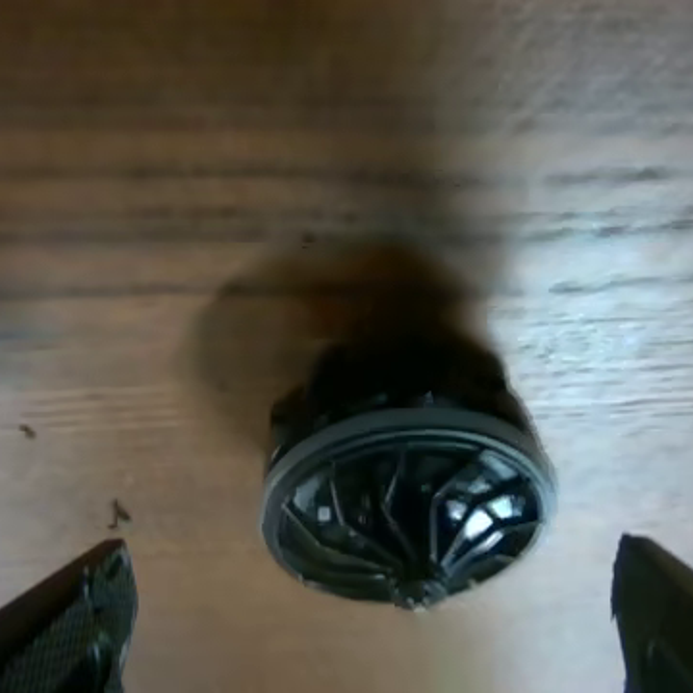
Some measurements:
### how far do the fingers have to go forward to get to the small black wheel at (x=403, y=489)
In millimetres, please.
8mm

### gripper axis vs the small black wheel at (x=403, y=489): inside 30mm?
yes

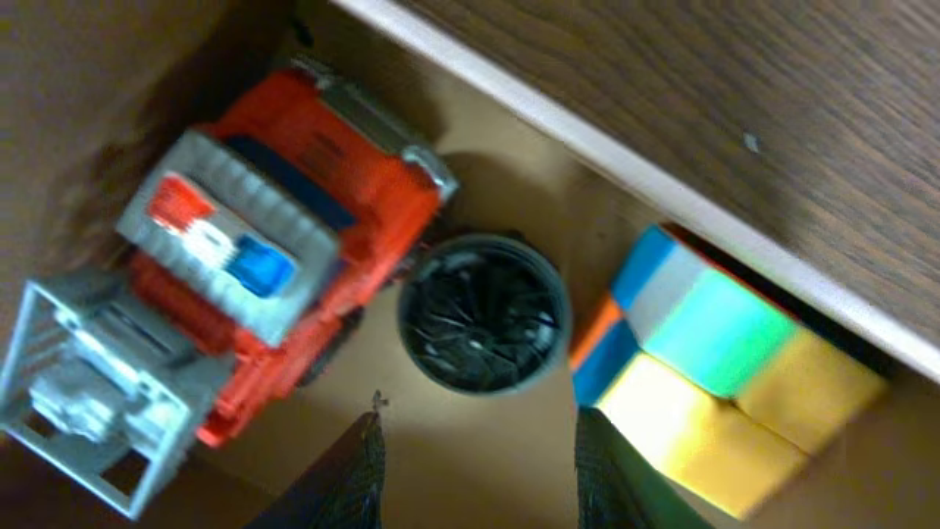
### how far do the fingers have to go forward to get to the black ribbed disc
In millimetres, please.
50mm

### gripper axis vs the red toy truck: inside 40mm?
no

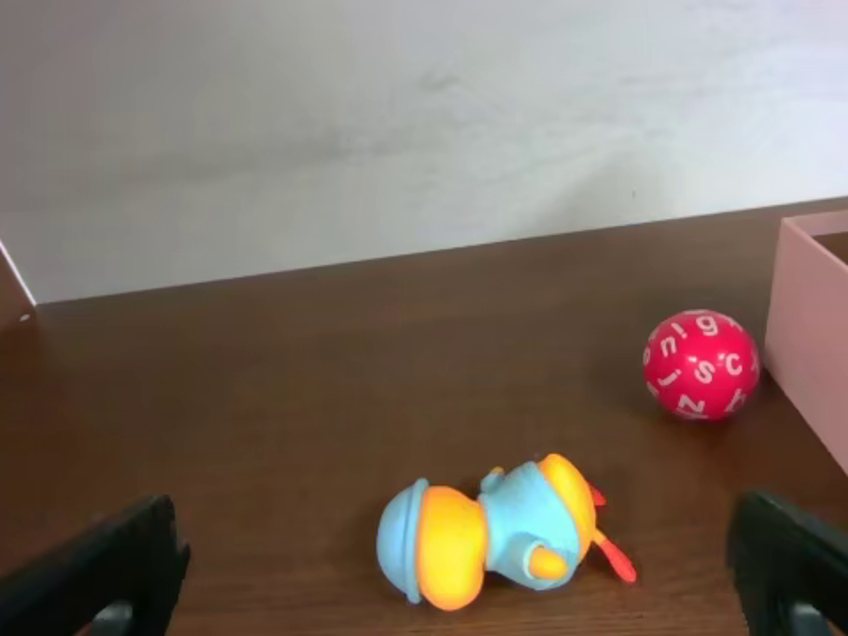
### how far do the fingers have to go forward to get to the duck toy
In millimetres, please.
115mm

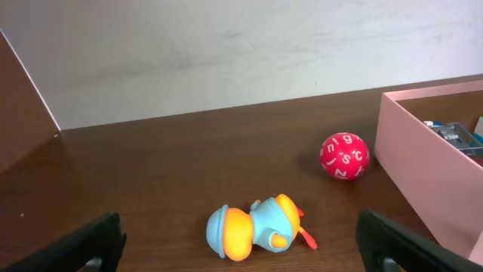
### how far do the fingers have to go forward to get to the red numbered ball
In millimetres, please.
203mm

